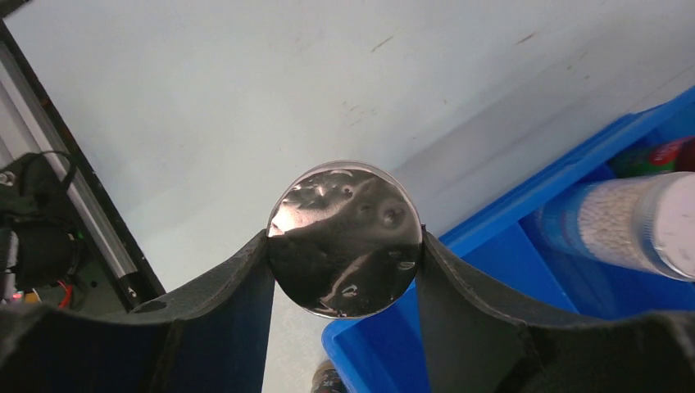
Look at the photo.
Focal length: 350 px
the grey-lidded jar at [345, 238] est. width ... 56 millimeters
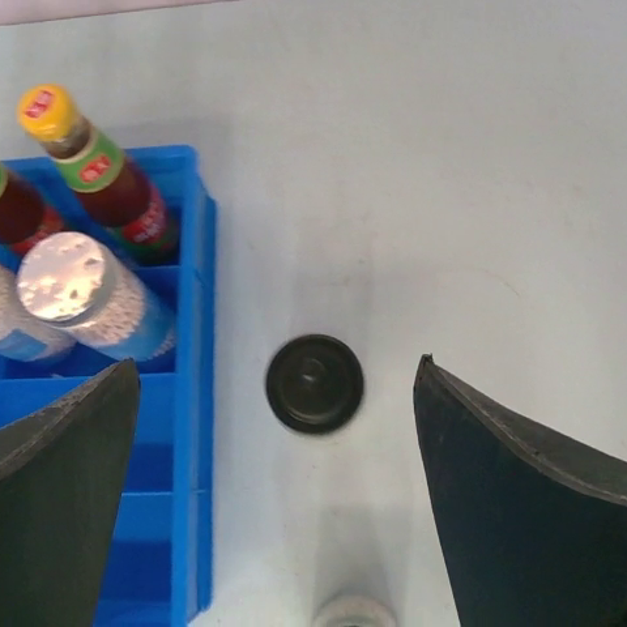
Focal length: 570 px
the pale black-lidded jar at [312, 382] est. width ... 60 millimeters
